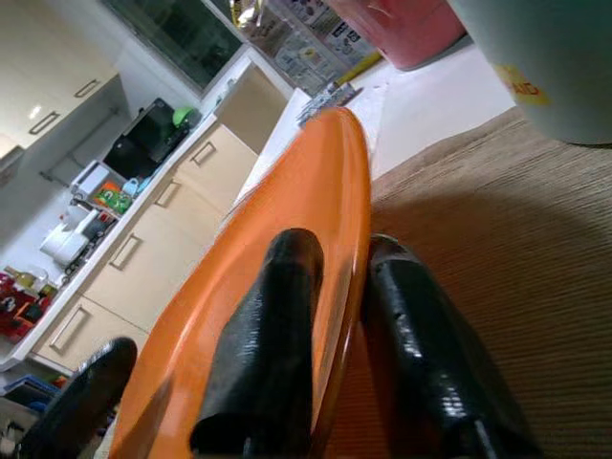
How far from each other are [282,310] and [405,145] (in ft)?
0.554

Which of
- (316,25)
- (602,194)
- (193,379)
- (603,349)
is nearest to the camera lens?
(603,349)

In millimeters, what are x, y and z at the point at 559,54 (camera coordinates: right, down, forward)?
(65, -44, 98)

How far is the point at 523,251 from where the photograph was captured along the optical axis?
4.49 inches

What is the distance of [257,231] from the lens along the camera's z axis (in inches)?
10.18

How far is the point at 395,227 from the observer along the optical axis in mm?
169

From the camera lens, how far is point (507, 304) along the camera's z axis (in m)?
0.107

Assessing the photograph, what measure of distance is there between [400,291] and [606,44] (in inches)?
3.06

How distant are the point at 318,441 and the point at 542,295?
7.2 centimetres

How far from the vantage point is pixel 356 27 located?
0.923 ft

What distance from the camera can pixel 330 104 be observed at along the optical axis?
1.193 ft

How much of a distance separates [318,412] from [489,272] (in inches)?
2.94

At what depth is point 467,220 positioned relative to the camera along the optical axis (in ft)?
0.456

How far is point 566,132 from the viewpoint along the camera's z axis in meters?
0.120

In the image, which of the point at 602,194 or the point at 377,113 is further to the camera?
the point at 377,113

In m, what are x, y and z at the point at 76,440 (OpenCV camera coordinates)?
(-0.120, 0.112, 0.202)

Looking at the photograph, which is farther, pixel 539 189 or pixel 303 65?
pixel 303 65

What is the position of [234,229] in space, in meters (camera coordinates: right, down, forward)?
(-0.051, 0.002, 0.280)

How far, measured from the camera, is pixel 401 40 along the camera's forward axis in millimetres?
264

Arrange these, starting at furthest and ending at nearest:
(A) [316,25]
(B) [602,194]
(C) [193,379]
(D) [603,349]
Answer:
(A) [316,25], (C) [193,379], (B) [602,194], (D) [603,349]

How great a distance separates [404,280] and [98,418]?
21.0 centimetres

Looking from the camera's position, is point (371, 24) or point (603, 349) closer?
point (603, 349)
